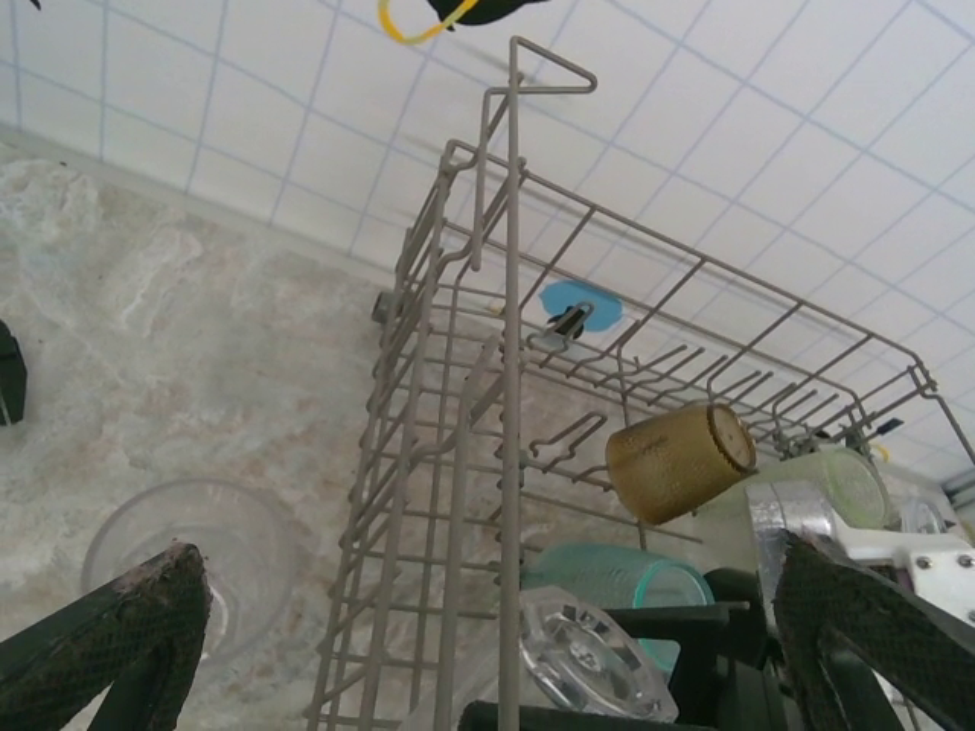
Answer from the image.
### During a right-to-left gripper sweep in the camera's view, is the light blue cup at (616, 579) reached after or before the gripper's present spot?
before

### Turn the image a quarter turn anticlockwise: which of the amber cup at (681, 457) or the light blue cup at (616, 579) is then nearer the left-hand edge?
the amber cup

